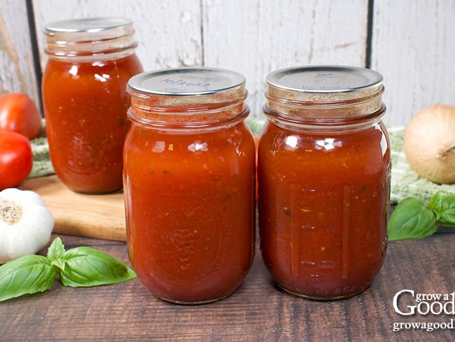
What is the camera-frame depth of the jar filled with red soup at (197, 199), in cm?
62.3
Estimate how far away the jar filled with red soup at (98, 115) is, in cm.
76.0
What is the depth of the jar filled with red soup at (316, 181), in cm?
62.6
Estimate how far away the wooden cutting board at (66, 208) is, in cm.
76.0
